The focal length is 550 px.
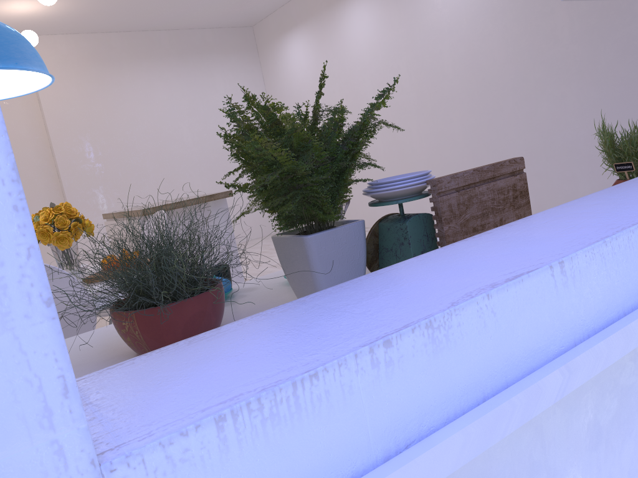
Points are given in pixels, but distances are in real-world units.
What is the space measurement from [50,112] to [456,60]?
4562mm

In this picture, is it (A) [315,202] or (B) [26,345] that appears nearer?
(B) [26,345]

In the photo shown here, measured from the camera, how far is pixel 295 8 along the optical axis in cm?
689

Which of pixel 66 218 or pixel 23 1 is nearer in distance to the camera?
pixel 66 218

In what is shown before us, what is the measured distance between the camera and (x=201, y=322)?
1.10m

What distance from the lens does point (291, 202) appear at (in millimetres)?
1135

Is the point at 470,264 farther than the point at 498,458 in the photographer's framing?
No

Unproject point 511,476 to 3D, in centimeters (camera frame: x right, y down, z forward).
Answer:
(28, 35, 81)

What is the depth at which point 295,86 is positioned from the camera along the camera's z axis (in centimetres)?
729

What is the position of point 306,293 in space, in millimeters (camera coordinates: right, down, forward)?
(-27, 120, 1219)

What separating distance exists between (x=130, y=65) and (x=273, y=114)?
651 cm

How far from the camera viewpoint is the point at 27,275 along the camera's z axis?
0.91 feet

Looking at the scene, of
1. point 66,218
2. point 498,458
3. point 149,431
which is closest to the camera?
point 149,431

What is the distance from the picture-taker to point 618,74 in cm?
394

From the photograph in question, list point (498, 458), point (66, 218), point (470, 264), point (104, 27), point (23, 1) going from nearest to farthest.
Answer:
point (470, 264)
point (498, 458)
point (66, 218)
point (23, 1)
point (104, 27)

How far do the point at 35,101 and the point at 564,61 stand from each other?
563cm

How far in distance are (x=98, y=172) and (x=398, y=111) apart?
12.0 feet

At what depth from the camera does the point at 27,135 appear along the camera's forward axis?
638 cm

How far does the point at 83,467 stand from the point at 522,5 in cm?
489

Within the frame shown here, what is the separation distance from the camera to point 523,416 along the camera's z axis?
471 mm

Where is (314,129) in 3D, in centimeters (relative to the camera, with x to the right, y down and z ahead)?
(-1, -23, 116)

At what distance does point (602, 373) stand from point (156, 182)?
6719mm

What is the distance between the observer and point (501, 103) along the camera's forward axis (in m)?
4.78
